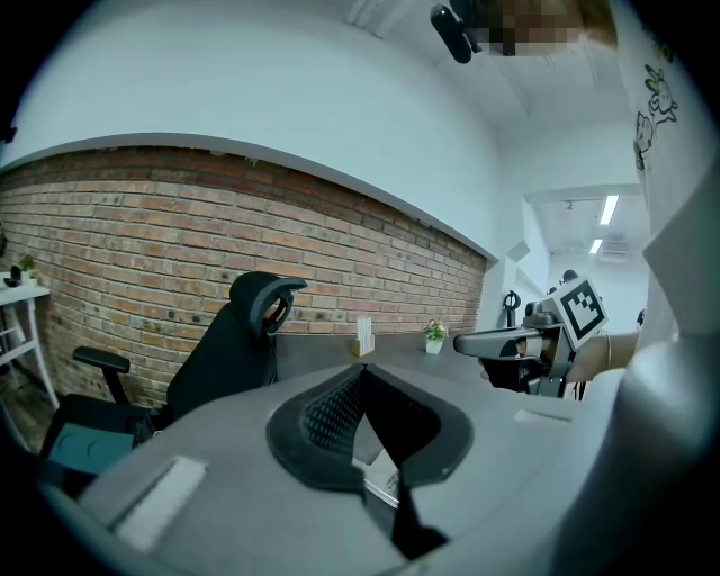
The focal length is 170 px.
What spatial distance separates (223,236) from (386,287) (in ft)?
2.487

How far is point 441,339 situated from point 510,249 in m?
1.242

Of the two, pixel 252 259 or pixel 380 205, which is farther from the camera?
pixel 380 205

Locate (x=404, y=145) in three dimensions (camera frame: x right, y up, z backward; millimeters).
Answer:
(203, 676, -675)

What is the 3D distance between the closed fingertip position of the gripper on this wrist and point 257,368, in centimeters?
23.2

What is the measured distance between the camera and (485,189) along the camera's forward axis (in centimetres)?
107.0

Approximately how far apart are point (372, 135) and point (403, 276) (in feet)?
2.323

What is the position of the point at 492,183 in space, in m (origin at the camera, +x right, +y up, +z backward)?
(1.124, 0.878, -1.133)

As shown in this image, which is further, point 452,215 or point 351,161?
point 452,215

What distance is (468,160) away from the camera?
3.086ft

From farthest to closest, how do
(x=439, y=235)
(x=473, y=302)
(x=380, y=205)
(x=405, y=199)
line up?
1. (x=473, y=302)
2. (x=439, y=235)
3. (x=380, y=205)
4. (x=405, y=199)

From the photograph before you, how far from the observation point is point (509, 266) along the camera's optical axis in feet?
4.303

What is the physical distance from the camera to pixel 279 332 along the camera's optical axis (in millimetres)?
643

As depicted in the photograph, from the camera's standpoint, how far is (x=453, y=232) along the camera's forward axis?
3.098 ft

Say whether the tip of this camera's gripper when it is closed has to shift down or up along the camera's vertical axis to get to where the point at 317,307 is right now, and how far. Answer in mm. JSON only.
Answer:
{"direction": "down", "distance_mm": 45}

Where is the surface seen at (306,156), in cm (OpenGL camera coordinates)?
(-19.5, 44.6, -49.4)

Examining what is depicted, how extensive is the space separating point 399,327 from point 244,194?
99.0 cm

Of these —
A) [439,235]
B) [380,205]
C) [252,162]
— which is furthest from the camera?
[439,235]

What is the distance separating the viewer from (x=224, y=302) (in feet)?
1.743

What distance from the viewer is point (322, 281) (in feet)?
2.336

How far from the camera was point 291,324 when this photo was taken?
666 millimetres

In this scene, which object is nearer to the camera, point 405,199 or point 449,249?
point 405,199

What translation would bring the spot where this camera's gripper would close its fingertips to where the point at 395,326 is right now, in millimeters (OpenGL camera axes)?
(178, -185, -827)

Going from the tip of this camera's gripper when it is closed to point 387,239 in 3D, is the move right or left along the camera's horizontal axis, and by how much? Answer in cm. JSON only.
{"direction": "right", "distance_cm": 12.0}

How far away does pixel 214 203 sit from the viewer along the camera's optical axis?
47.3 cm

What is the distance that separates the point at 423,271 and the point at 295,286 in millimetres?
836

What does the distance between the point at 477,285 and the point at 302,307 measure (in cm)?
147.2
